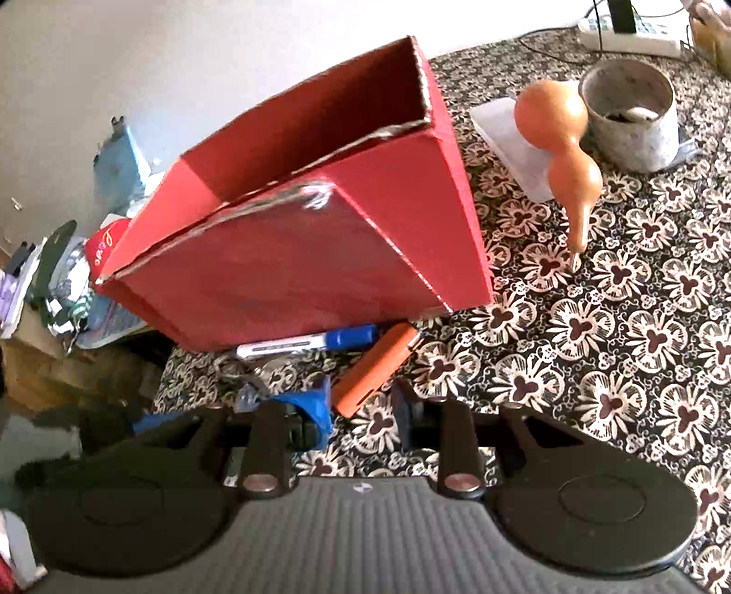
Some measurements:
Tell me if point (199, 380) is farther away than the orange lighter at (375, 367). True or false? True
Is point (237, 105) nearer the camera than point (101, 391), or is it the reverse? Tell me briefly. Point (237, 105) sits closer.
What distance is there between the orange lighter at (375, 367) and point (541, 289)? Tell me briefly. Just about 4.5in.
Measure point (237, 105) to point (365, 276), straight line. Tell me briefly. They're about 25.1in apart.
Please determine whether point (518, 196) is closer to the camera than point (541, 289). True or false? False
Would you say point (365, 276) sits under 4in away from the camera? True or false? False
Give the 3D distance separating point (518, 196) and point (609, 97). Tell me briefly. It comes to 5.3in.
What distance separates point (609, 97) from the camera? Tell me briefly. It's roughly 7.9in from the lens.
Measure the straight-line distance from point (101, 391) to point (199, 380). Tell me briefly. I get 39.0in.
